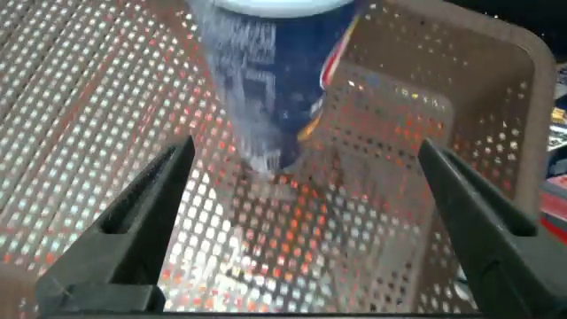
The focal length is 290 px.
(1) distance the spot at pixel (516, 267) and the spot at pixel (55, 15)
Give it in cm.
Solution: The estimated distance from the spot at pixel (55, 15) to the spot at pixel (516, 267) is 37.9 cm.
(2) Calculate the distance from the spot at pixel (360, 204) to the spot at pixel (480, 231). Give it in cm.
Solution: The Euclidean distance from the spot at pixel (360, 204) to the spot at pixel (480, 231) measures 18.3 cm.
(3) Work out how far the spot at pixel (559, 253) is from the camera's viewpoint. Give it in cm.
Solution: The estimated depth of the spot at pixel (559, 253) from the camera is 7.4 cm.
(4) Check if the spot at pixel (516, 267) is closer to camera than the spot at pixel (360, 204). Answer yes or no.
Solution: yes
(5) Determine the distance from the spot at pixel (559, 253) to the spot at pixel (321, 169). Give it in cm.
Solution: Going straight from the spot at pixel (559, 253) to the spot at pixel (321, 169) covers 20.0 cm.
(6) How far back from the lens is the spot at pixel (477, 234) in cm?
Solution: As far as I can tell, the spot at pixel (477, 234) is 8.8 cm from the camera.
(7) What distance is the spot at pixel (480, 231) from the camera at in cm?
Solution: The spot at pixel (480, 231) has a depth from the camera of 8.7 cm.
